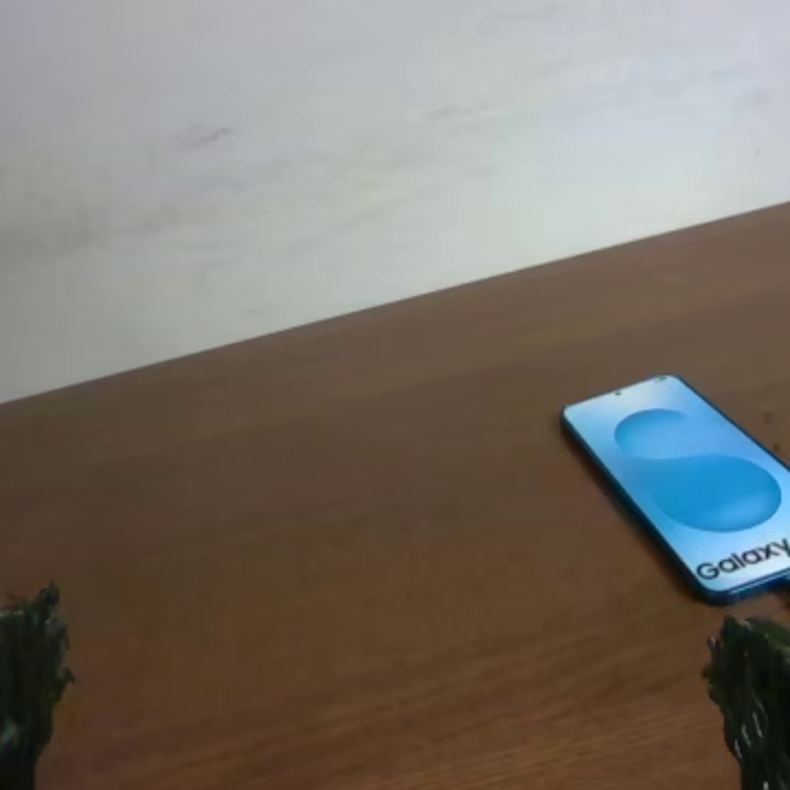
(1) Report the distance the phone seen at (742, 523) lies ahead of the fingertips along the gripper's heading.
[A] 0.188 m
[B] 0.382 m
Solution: A
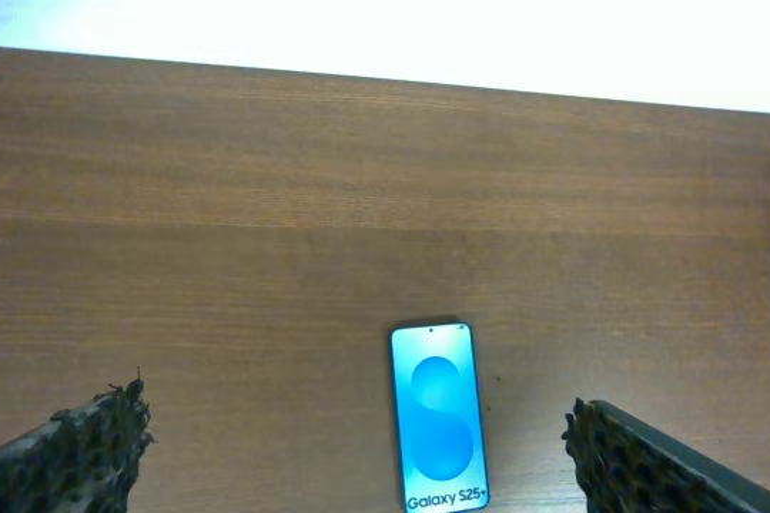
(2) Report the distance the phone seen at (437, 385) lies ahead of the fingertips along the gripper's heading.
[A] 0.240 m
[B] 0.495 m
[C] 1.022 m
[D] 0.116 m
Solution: A
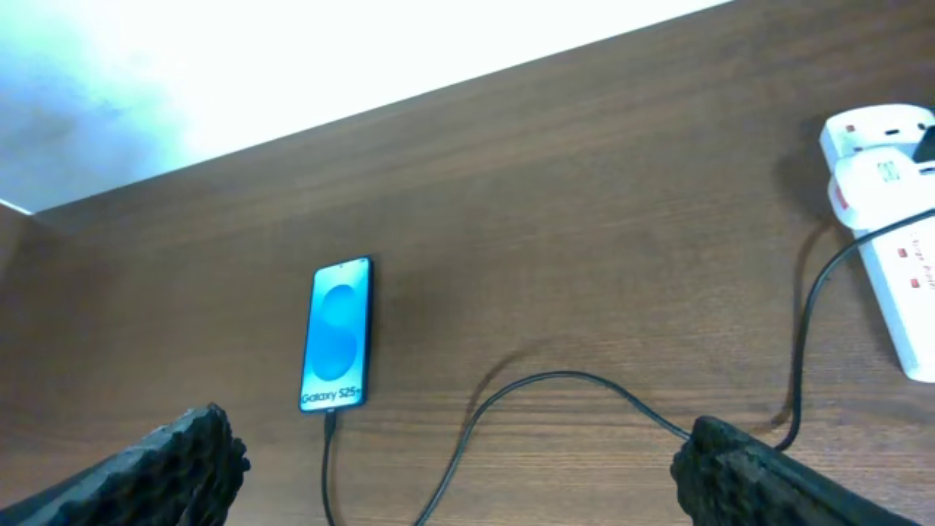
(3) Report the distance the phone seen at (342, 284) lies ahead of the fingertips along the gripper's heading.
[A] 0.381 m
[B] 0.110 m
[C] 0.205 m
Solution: A
